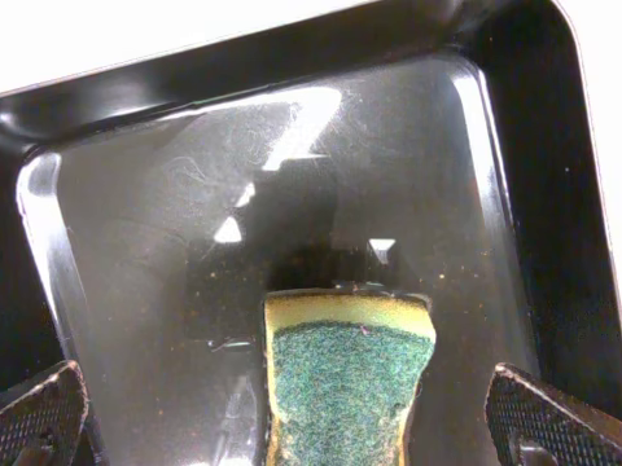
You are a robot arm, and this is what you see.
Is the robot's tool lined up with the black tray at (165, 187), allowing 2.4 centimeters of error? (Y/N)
N.

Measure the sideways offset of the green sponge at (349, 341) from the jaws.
Right: 1.9 centimeters.

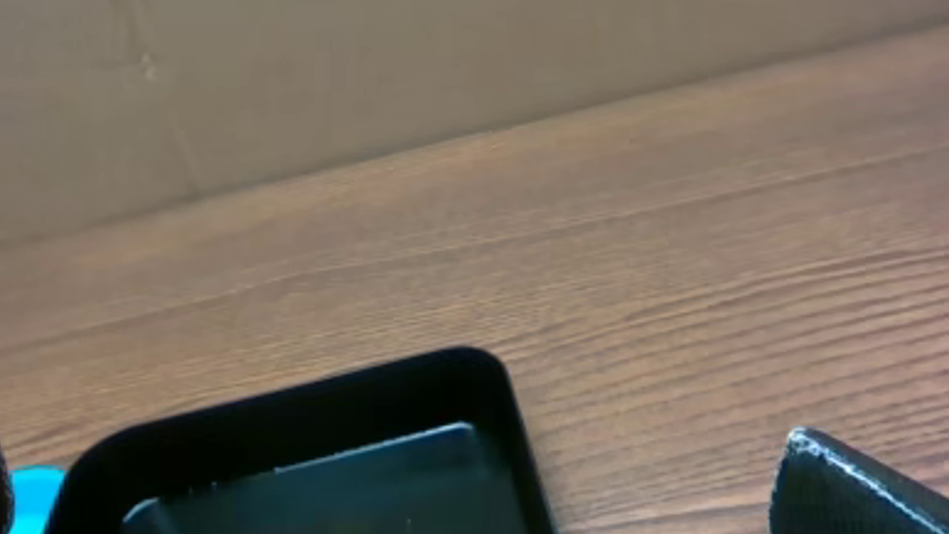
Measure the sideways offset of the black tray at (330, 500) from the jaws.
Left: 2.4 centimeters.

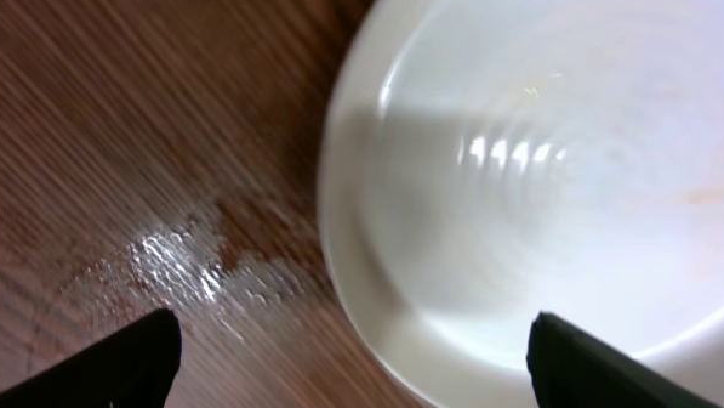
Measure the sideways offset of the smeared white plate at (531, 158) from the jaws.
Right: 6.1 centimeters.

